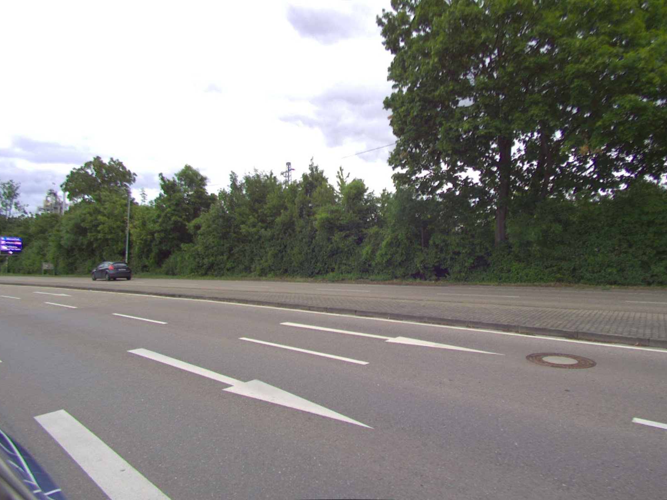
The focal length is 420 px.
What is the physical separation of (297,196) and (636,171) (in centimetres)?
1844

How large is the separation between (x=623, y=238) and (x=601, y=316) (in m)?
11.0

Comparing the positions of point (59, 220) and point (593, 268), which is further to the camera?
point (59, 220)

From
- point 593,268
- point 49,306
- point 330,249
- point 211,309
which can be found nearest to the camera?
point 211,309

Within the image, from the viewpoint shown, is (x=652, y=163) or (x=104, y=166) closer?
(x=652, y=163)

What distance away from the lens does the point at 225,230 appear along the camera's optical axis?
1234 inches

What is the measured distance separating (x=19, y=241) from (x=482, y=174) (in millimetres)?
64525

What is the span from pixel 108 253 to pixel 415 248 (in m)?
32.9

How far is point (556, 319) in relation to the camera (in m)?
8.01

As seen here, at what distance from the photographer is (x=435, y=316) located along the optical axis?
881 centimetres

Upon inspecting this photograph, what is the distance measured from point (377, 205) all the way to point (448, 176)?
5.44 metres

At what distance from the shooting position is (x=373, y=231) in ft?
76.2

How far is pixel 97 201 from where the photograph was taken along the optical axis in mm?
42546

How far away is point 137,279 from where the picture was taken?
104 feet

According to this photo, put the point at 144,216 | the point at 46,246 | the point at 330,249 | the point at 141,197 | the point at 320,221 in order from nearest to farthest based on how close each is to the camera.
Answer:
the point at 330,249
the point at 320,221
the point at 144,216
the point at 141,197
the point at 46,246

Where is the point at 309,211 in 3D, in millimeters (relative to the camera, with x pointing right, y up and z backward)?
(-1558, 2523, -27682)

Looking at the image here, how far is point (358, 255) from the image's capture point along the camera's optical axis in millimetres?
23440

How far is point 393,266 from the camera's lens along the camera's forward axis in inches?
885

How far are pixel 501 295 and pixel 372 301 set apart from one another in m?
5.21

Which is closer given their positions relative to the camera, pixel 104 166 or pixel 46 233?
pixel 104 166

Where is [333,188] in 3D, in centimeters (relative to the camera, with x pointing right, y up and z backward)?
(5, 382, -2631)

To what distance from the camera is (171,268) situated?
1441 inches

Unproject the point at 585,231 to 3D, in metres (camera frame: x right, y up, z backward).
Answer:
(10.50, 0.76, -16.91)
